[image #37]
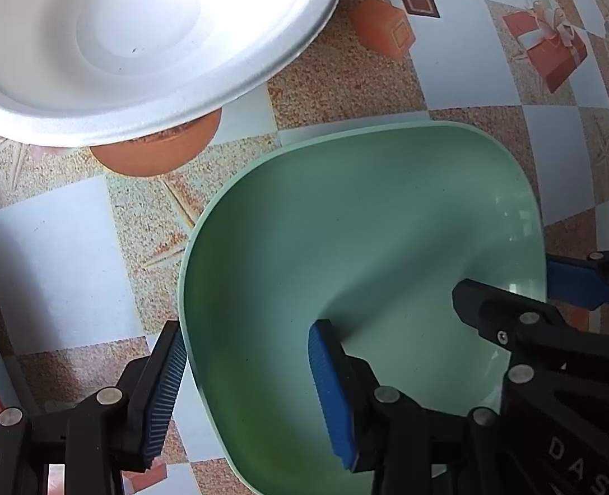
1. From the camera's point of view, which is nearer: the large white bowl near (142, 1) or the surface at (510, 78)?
The large white bowl near (142, 1).
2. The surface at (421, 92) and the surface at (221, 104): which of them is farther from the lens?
The surface at (421, 92).
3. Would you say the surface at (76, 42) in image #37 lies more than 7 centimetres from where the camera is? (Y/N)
Y.
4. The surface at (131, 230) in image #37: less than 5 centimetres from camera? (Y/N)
N.
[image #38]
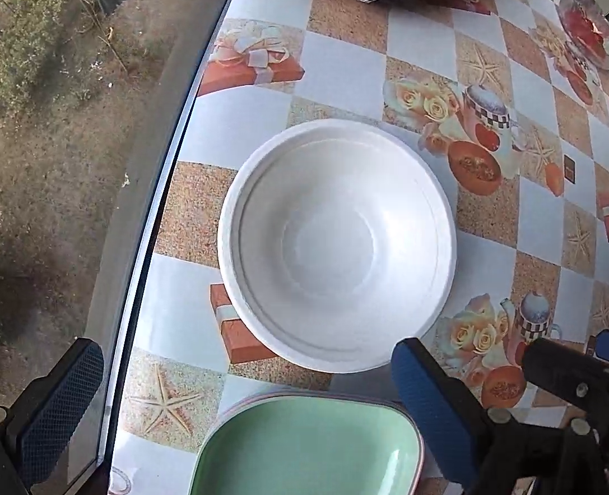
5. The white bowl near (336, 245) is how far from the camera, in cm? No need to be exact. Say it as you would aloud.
Twenty-three centimetres.
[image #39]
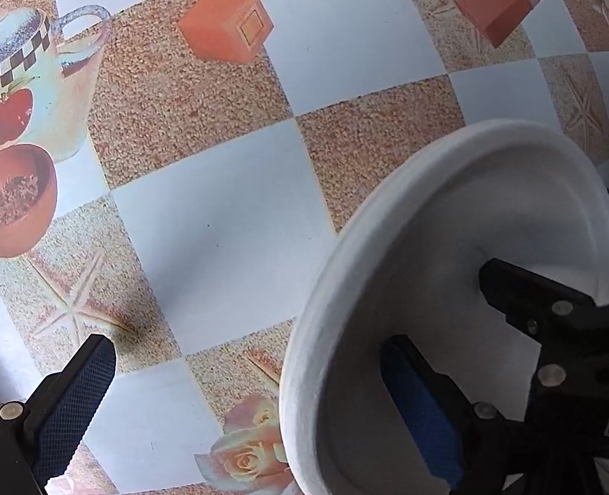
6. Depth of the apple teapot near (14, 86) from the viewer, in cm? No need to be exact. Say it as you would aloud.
Nine centimetres.
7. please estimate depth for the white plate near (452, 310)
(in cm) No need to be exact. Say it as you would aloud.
Thirteen centimetres.
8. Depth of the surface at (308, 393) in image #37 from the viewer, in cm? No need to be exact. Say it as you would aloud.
Thirteen centimetres.
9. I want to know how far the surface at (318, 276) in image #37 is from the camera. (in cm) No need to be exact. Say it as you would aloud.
Thirteen centimetres.
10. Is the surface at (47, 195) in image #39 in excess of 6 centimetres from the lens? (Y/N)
Y.
